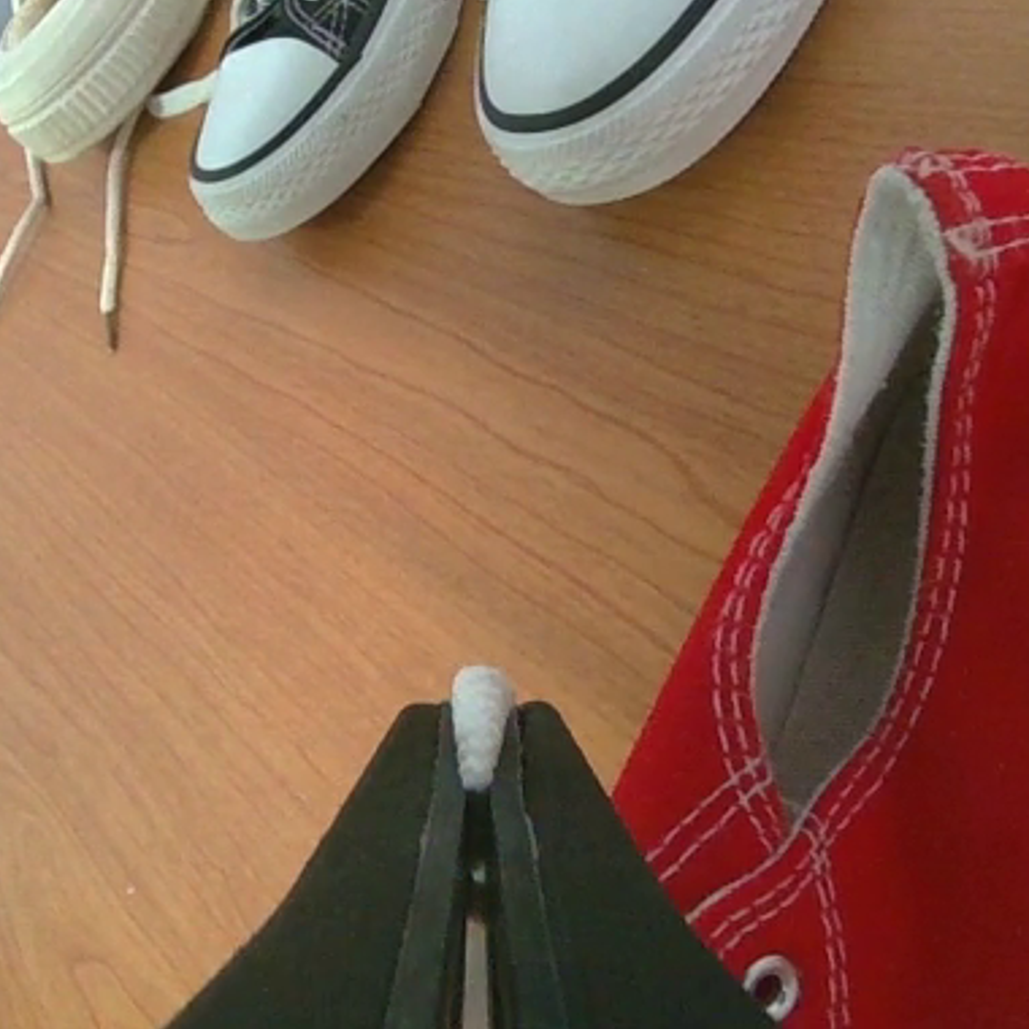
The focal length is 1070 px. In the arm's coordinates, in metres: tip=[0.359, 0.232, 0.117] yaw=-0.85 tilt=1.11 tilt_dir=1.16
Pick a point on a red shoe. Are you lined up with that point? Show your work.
Red shoe: at (965, 775)
Spot straight below the gripper: (750, 816)
Gap right in the picture ≈ 0.021 m
Gap up in the picture ≈ 0.006 m
Picture right, in the arm's axes = (cos(yaw), sin(yaw)) = (cos(-0.85), sin(-0.85)) = (0.660, -0.751)
Picture up, in the arm's axes = (-sin(yaw), cos(yaw)) = (0.751, 0.660)
Move = gap right * picture right + gap up * picture up = 0.021 * (0.660, -0.751) + 0.006 * (0.751, 0.660) = (0.018, -0.012) m
Goal = tip + move = (0.359, 0.232) + (0.018, -0.012) = (0.377, 0.220) m
Distance to move = sqrt(0.018^2 + (-0.012)^2) = 0.022 m
Lined up (within 0.02 m)? 0.022 >= 0.02, so no
